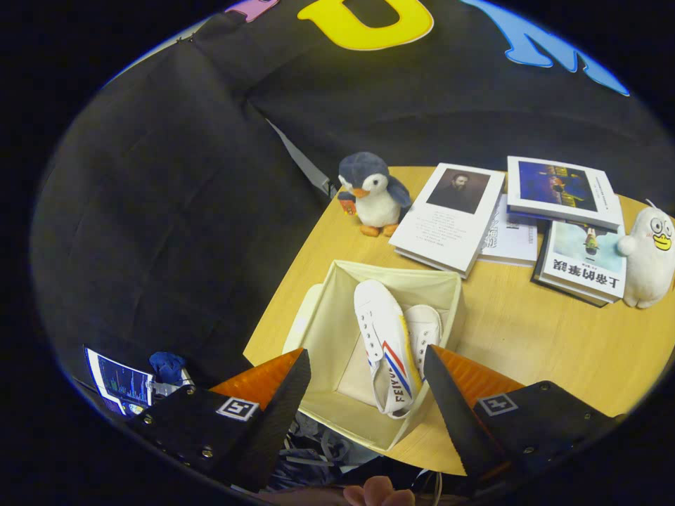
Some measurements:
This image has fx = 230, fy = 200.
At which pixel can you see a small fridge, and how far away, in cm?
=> I can't spot any small fridge.
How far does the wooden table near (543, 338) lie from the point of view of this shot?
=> 23.6 centimetres
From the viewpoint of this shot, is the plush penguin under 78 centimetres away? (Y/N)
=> Y
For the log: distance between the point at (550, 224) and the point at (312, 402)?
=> 53.7 centimetres
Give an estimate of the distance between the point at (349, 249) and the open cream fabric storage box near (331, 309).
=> 26.8 centimetres
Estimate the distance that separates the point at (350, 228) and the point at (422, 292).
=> 36.7 centimetres
